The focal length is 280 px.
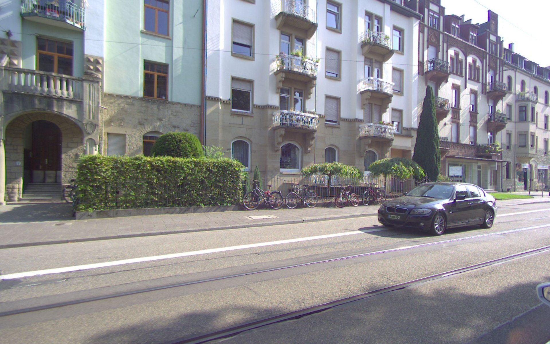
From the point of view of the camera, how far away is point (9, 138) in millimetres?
12021

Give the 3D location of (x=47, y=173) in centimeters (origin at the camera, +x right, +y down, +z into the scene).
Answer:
(-1147, -2, 1406)

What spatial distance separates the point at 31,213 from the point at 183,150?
16.8ft

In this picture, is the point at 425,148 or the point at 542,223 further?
the point at 425,148

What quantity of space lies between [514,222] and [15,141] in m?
20.0

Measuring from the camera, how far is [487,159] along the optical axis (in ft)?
109

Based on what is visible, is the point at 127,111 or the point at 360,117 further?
the point at 360,117

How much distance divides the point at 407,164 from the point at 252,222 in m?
12.6

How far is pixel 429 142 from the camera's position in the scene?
1847 centimetres

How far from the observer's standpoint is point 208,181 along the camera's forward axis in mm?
11015

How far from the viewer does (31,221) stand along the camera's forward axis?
7955 millimetres

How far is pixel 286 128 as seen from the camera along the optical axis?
18702mm

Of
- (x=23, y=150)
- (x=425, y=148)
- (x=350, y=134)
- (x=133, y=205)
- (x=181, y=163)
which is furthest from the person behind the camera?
(x=350, y=134)

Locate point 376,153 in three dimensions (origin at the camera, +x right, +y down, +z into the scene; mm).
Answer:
(8364, -1670, 23663)

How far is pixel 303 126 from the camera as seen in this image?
18439mm

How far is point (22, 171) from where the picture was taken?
13520 millimetres

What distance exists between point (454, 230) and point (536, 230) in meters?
2.39

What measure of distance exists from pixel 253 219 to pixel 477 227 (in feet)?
22.6

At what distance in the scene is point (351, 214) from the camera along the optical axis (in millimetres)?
11067

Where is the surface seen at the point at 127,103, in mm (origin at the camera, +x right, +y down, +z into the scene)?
(-7768, -3545, 14658)

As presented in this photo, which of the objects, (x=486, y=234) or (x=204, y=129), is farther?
(x=204, y=129)

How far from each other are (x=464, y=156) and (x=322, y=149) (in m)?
18.6

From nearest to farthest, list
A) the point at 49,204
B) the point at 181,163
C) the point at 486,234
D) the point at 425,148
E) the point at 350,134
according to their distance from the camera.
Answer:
1. the point at 486,234
2. the point at 181,163
3. the point at 49,204
4. the point at 425,148
5. the point at 350,134
